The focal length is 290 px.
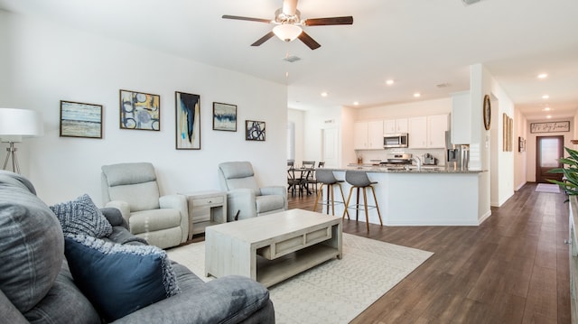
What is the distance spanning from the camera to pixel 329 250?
2.98 metres

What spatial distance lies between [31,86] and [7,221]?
3429mm

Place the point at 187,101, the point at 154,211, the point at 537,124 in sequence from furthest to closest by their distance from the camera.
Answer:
the point at 537,124
the point at 187,101
the point at 154,211

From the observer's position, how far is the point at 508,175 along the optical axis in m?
7.17

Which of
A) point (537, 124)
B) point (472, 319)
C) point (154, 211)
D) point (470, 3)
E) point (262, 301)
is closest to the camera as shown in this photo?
point (262, 301)

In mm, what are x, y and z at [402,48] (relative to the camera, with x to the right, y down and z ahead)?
(1544, -1551, 3924)

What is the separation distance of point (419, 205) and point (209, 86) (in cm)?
386

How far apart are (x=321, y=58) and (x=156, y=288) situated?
402 centimetres

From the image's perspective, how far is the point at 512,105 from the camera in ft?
25.2

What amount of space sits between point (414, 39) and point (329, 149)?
17.2 ft

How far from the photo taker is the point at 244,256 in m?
2.21

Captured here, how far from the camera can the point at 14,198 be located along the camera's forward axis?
30.4 inches

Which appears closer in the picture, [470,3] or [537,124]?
[470,3]

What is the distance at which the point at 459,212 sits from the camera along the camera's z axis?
4492mm

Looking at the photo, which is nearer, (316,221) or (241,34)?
(316,221)

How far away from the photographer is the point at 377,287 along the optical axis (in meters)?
2.39

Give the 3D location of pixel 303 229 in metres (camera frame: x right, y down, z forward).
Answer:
(0.13, 0.61, 2.59)

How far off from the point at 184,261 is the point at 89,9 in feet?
9.04

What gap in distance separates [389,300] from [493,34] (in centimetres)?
333

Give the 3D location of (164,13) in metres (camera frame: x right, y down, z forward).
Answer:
(-1.30, -1.55, 3.01)

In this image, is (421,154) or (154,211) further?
(421,154)

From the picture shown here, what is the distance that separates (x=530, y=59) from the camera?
4.29 metres

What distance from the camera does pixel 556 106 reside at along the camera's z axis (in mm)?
8508
